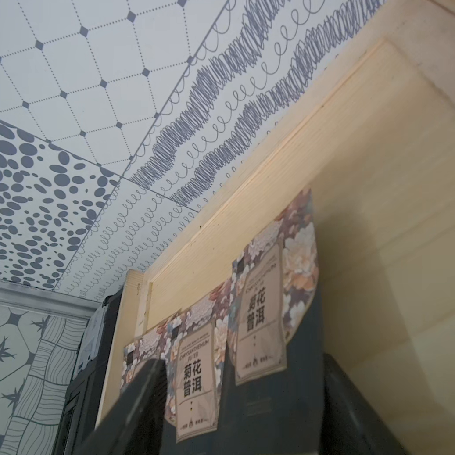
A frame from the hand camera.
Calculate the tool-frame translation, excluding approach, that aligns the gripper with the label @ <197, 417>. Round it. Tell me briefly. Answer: The gripper should go 2 cm left and 7 cm down.
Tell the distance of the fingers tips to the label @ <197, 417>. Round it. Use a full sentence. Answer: The gap between the jaw tips and the label @ <197, 417> is about 7 cm.
